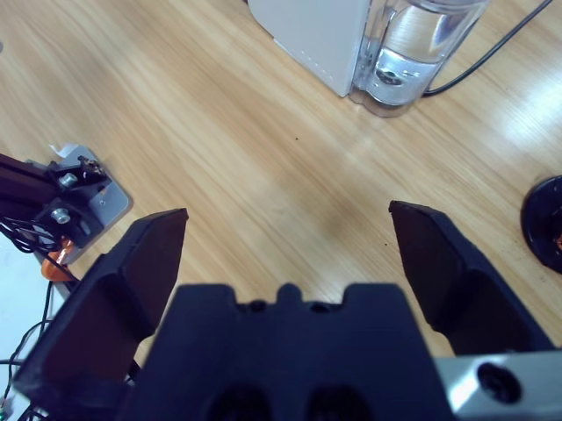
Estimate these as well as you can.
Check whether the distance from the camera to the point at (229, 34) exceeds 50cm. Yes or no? no
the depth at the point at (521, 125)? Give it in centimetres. 29.8cm
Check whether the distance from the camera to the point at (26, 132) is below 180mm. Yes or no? no
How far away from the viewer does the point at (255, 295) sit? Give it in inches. 11.4in
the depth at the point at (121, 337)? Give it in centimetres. 7.6cm
